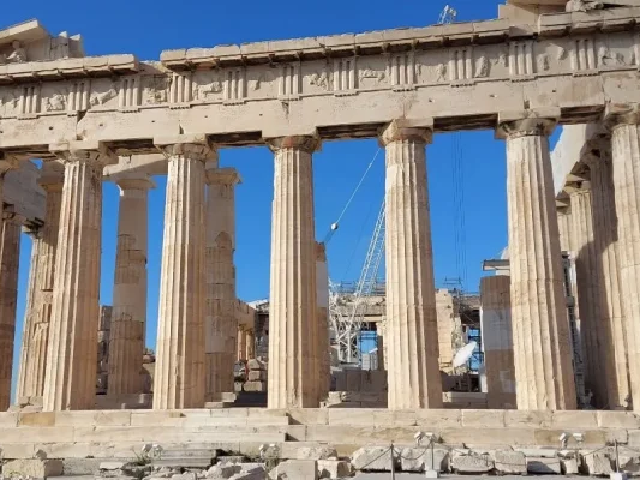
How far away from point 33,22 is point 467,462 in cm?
1883

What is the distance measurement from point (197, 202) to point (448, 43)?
8555mm

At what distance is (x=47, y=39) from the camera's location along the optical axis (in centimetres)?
2525

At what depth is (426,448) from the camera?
16159 millimetres

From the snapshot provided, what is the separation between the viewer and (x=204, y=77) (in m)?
23.8

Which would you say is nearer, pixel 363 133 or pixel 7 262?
pixel 363 133

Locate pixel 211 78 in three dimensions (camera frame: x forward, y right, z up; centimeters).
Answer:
(2370, -327, 488)

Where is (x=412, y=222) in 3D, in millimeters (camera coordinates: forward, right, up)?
(21781, 2522, 477)

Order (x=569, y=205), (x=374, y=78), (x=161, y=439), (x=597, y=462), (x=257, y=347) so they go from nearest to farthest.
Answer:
(x=597, y=462)
(x=161, y=439)
(x=374, y=78)
(x=569, y=205)
(x=257, y=347)

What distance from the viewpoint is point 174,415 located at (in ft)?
67.5

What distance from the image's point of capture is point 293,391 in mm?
20946

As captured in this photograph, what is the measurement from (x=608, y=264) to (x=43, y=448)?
16883 mm

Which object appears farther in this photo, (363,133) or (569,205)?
(569,205)

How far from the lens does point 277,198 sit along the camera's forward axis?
22.7 metres

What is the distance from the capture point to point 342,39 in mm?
22867

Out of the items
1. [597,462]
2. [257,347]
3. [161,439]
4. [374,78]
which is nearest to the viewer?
[597,462]

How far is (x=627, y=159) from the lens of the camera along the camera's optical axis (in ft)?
70.5

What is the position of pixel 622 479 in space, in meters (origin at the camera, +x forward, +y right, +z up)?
(14.16, 5.30, -4.20)

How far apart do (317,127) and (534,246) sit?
688cm

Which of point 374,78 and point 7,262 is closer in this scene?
point 374,78

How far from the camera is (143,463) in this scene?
16.7 meters

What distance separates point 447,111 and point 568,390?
8.16 metres

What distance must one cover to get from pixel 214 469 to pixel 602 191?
51.3 ft
